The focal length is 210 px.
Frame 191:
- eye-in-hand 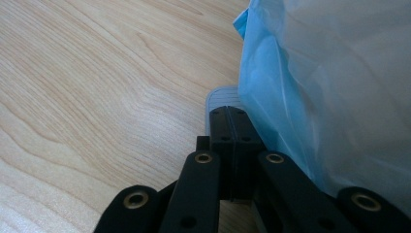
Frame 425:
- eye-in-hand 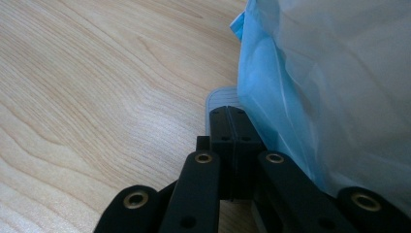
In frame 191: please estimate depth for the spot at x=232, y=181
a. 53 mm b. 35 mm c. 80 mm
c. 80 mm
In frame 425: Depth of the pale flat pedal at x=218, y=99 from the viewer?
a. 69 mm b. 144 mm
b. 144 mm
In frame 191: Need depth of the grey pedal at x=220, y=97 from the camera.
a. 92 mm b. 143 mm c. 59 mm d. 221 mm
b. 143 mm
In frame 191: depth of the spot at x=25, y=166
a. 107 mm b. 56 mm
a. 107 mm
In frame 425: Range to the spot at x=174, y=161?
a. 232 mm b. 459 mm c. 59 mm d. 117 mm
d. 117 mm
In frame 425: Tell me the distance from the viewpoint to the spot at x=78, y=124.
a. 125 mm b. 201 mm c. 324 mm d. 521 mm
a. 125 mm
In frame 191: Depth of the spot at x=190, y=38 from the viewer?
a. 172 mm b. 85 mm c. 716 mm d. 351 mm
a. 172 mm
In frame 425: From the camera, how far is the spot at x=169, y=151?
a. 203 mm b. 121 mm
b. 121 mm
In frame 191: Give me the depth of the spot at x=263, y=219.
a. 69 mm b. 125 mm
a. 69 mm
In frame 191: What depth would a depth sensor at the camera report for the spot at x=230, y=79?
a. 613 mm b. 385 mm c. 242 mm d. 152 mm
d. 152 mm
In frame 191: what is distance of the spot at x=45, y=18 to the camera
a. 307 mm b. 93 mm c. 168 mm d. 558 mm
c. 168 mm
